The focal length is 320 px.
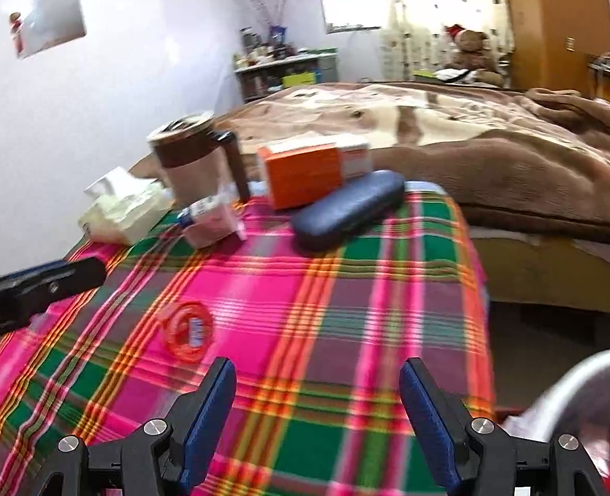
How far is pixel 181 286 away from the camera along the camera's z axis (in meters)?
0.298

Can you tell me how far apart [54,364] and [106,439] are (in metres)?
0.131

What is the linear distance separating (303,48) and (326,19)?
0.330 metres

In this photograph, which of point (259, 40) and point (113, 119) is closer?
point (113, 119)

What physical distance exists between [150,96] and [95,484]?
193.4 centimetres

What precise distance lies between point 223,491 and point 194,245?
10.01 inches

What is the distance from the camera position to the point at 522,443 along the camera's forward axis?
0.060m

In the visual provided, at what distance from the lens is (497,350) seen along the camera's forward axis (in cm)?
67.0

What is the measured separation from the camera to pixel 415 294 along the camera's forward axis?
0.778 ft

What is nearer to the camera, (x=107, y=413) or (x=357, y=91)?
(x=107, y=413)

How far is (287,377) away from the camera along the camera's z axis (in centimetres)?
19.6

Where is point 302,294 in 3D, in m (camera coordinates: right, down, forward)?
(-0.002, 0.038, 0.261)

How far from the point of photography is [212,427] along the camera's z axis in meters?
0.081

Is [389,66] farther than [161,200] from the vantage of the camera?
Yes

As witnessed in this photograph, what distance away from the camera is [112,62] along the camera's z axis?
1.214 m

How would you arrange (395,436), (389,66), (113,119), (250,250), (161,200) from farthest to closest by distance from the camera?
1. (389,66)
2. (113,119)
3. (161,200)
4. (250,250)
5. (395,436)

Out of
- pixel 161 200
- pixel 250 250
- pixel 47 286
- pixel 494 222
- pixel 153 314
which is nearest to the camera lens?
pixel 47 286

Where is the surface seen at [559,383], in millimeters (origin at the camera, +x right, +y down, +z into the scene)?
(168, 83, 144)

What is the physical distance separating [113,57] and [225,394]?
1821 millimetres

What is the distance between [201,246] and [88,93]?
4.739 feet

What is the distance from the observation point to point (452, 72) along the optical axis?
187.5 centimetres

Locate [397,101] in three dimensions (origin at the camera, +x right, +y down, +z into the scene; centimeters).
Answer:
(37.0, -61.3, 116.7)

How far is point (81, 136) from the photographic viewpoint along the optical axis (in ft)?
3.778
